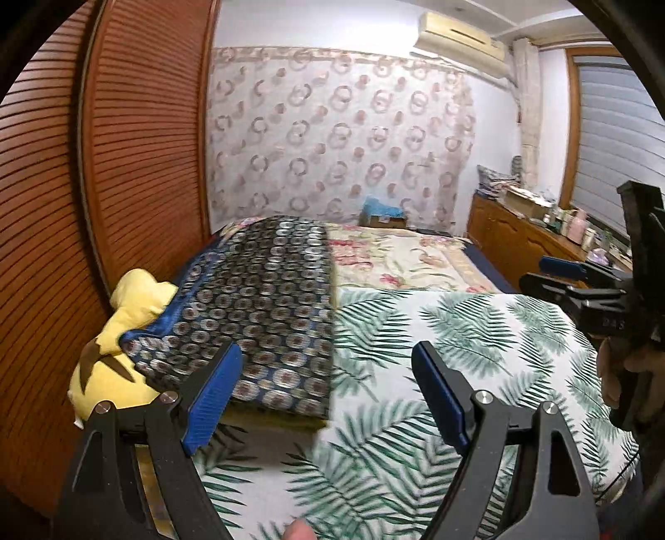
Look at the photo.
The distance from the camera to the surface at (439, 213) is 2.03 m.
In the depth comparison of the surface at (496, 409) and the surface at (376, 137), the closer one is the surface at (496, 409).
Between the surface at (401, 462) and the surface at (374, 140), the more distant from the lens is the surface at (374, 140).
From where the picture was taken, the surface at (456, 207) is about 2.03 m away.
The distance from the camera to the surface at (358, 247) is 1.22 m.
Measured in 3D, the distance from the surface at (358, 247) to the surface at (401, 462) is 1.09 m.
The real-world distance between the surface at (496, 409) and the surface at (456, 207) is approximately 2.36 m.
